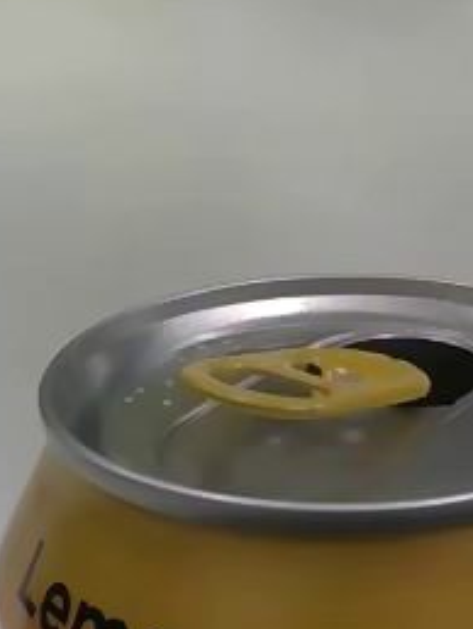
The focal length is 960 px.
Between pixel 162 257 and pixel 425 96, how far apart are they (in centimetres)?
18.0

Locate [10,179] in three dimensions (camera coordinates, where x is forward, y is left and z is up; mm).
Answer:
(391, 87, 52)

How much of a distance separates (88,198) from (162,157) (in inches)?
1.64

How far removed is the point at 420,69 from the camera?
1.597ft

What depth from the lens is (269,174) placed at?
0.409 meters

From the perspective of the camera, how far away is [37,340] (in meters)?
0.328

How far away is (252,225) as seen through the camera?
1.256ft

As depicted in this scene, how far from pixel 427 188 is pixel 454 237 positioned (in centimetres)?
3.3

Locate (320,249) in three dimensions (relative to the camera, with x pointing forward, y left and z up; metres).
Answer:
(0.375, -0.033, 0.025)

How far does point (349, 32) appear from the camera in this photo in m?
0.507

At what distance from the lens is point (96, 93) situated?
44.3 cm

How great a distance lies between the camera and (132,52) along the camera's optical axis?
18.53 inches

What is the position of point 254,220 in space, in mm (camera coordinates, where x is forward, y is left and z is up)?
(386, -8, 37)

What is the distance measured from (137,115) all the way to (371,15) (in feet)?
0.542

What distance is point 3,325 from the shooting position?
0.332 meters

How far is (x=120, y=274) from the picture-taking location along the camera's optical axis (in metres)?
0.356

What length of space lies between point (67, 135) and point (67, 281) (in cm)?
9.2

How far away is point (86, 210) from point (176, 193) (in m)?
0.037
